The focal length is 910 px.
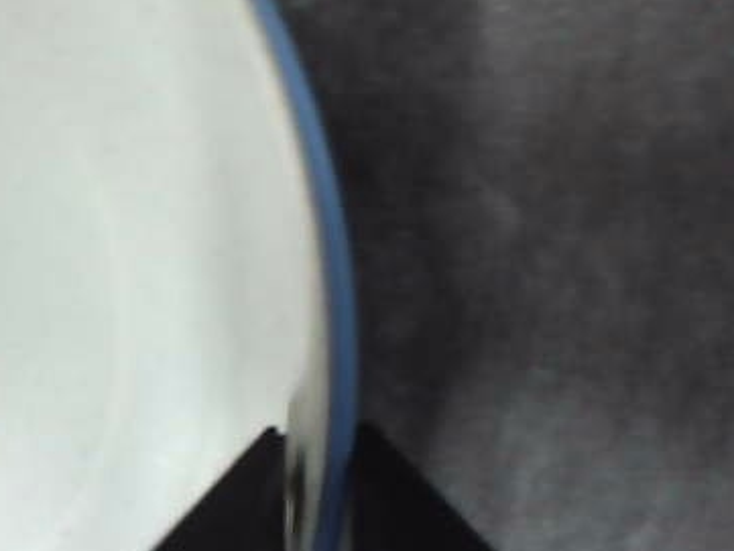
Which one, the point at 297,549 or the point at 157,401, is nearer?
the point at 297,549

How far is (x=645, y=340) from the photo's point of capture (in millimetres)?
135

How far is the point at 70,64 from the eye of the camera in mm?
145

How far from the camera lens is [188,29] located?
5.44 inches

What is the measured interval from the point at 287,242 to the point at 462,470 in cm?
4.4

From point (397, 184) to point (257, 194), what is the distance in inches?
0.88

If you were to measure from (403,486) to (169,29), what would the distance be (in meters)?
0.079

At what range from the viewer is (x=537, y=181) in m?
0.138

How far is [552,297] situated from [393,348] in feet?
0.084

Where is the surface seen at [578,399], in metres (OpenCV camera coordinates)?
(0.031, 0.018, 0.138)

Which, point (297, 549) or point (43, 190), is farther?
point (43, 190)

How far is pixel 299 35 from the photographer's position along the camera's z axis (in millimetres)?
147

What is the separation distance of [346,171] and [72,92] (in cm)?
4.7

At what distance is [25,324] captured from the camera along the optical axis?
0.154 m

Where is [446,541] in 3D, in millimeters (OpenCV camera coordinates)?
(8, 26, 91)

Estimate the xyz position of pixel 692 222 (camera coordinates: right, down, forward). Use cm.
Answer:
(4.6, -0.8, 13.2)

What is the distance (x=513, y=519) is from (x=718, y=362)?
1.48 inches

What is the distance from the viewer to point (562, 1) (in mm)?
135

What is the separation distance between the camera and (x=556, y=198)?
13.7cm

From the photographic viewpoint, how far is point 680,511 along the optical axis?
0.135 metres
